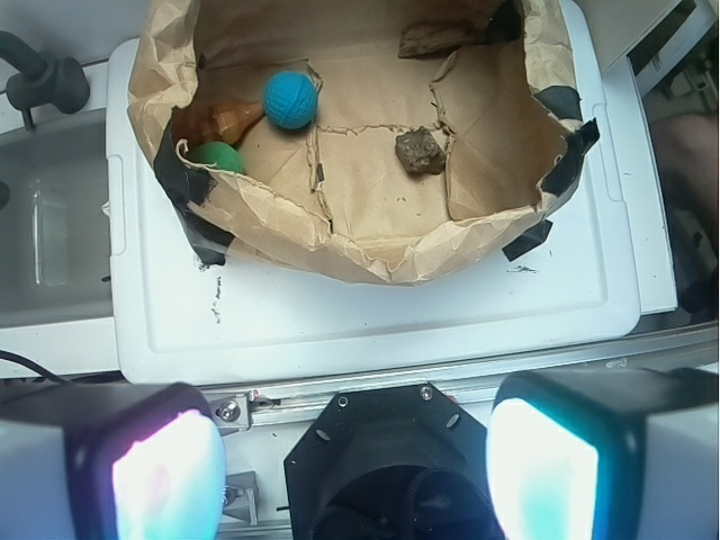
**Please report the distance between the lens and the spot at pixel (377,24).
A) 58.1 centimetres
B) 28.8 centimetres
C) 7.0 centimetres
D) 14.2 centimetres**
B) 28.8 centimetres

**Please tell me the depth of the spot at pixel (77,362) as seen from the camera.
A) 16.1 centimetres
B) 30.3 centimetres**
B) 30.3 centimetres

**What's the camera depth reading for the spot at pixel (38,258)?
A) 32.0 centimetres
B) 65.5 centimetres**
A) 32.0 centimetres

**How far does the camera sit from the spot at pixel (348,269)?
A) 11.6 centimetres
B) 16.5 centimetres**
B) 16.5 centimetres

